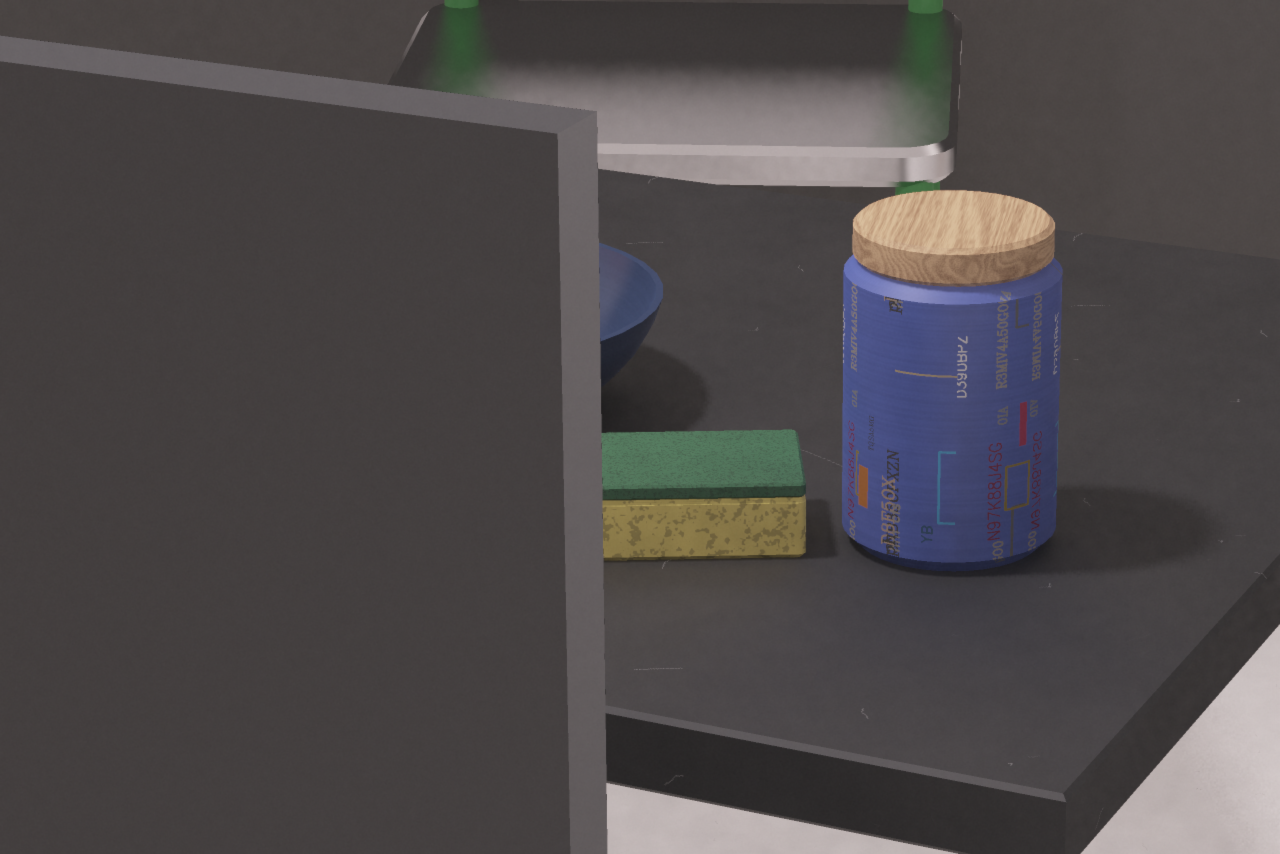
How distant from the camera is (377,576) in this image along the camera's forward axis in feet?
3.320

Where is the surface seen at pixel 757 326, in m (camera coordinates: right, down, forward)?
(0.052, -0.044, 1.839)

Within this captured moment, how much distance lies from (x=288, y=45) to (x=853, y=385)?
8.384ft

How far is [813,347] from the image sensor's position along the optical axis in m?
1.812

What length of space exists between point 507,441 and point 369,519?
0.046m

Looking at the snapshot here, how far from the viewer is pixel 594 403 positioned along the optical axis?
3.242ft

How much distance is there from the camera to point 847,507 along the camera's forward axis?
158.9 cm

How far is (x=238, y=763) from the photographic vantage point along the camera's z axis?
1050 mm

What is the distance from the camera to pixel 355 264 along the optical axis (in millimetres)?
985

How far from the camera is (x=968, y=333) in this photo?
153.3 centimetres

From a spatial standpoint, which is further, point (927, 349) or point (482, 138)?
point (927, 349)

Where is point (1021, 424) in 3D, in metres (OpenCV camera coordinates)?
(0.142, -0.001, 1.553)

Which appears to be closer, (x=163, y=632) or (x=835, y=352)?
(x=163, y=632)

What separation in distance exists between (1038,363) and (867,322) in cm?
6.5

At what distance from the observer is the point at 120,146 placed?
100.5 cm

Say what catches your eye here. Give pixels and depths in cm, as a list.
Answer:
- sponge (703, 495): 157.5 cm

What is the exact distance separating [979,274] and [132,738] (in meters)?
0.548

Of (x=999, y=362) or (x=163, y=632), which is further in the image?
(x=999, y=362)
